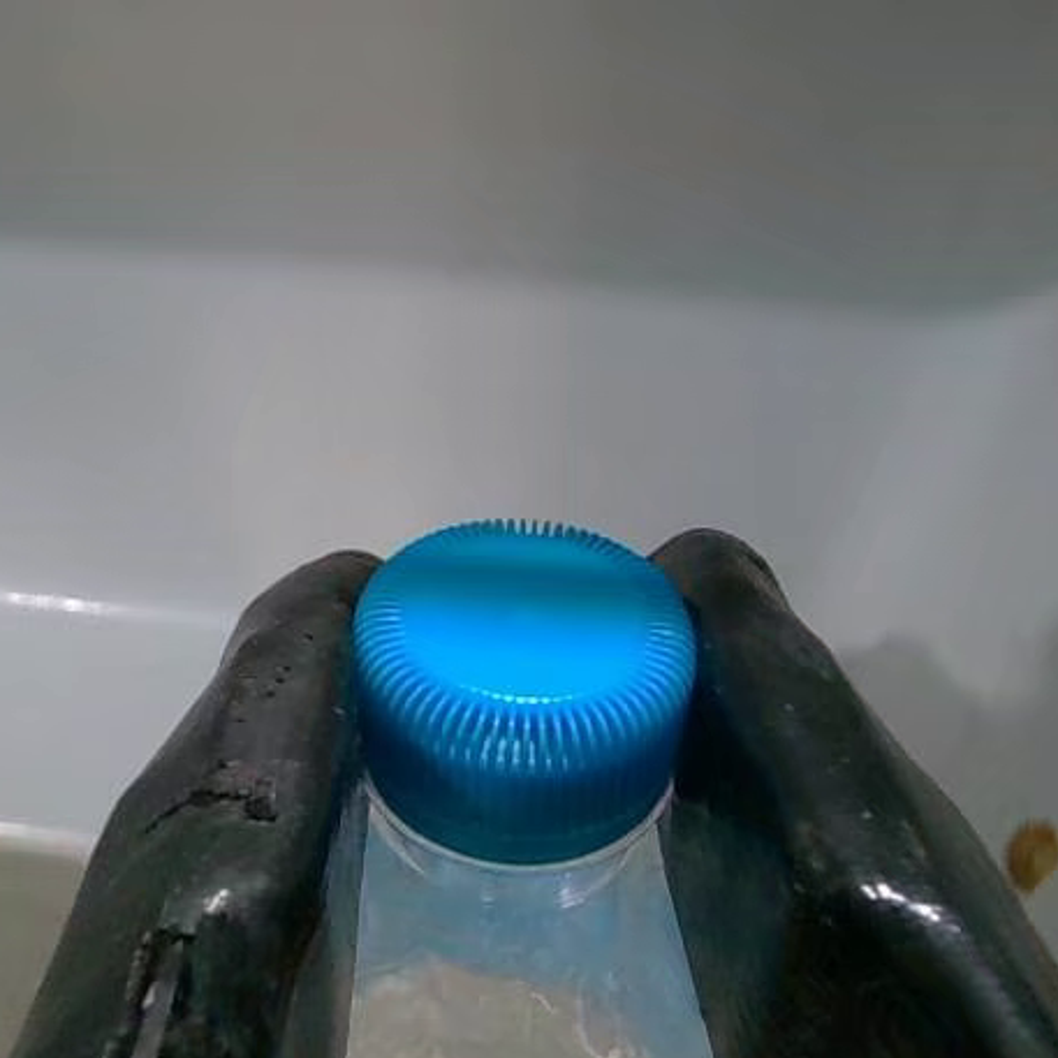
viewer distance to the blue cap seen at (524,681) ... 7.2 cm.
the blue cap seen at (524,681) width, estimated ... 2.6 cm.
